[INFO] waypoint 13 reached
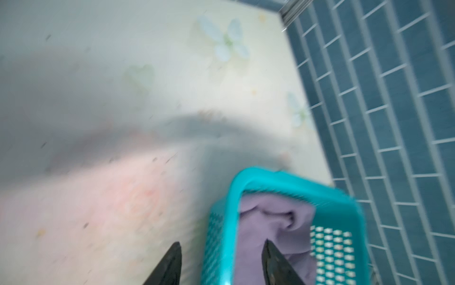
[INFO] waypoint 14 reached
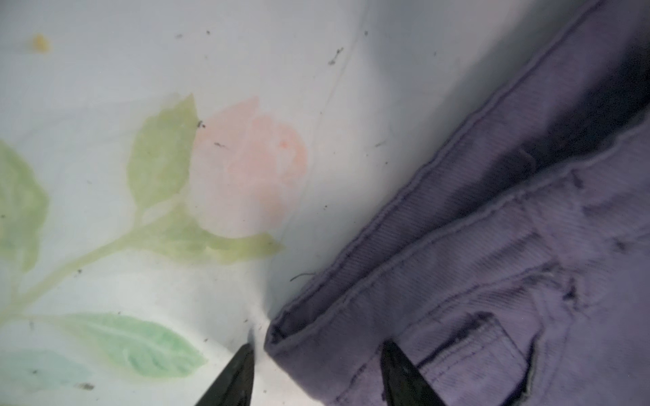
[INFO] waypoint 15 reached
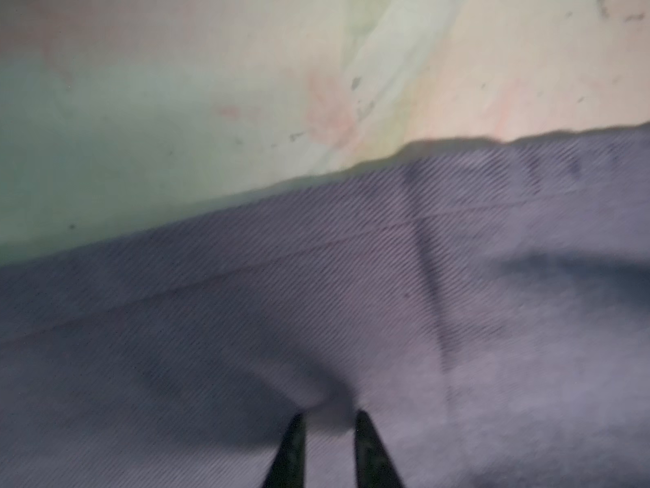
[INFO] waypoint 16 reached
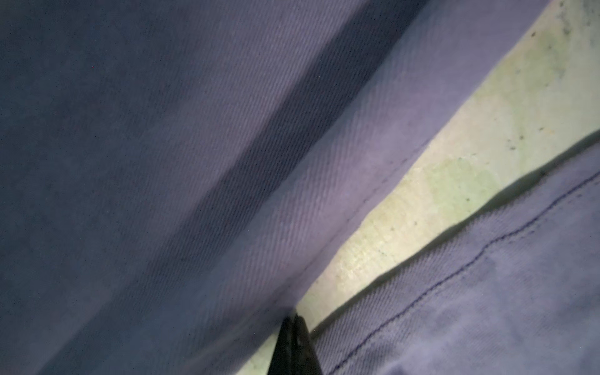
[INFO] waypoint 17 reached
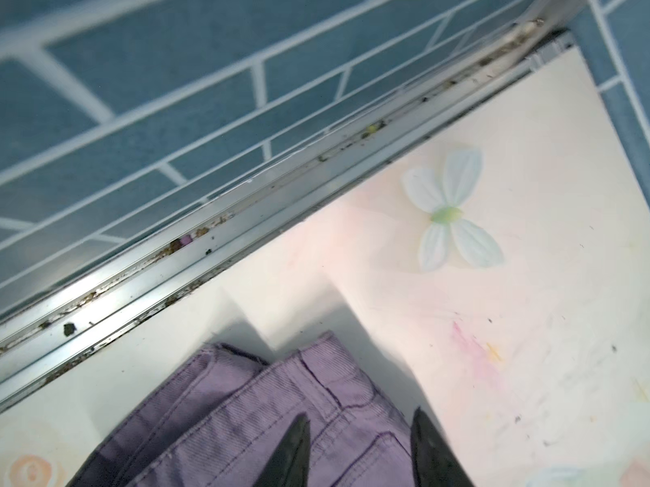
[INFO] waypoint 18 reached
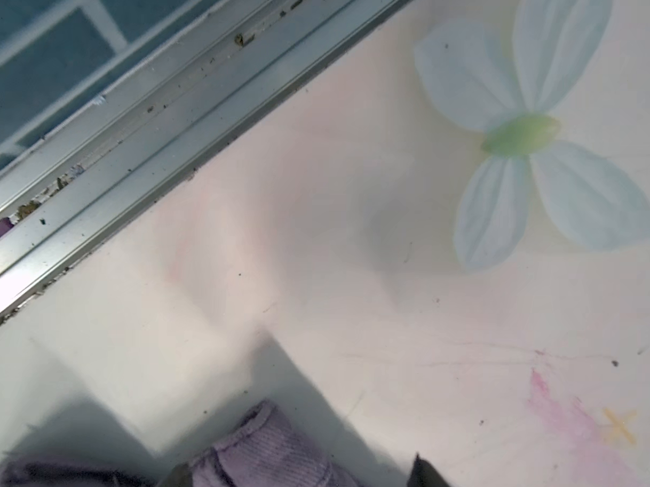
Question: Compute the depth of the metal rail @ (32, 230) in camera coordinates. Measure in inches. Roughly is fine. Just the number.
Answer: 7

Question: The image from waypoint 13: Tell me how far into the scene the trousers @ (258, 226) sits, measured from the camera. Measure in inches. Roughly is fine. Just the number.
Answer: 8

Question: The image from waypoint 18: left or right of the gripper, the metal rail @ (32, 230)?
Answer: left

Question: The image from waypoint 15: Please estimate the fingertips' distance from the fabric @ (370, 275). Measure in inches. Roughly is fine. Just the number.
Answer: 2

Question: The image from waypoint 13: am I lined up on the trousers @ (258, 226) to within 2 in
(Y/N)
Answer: N

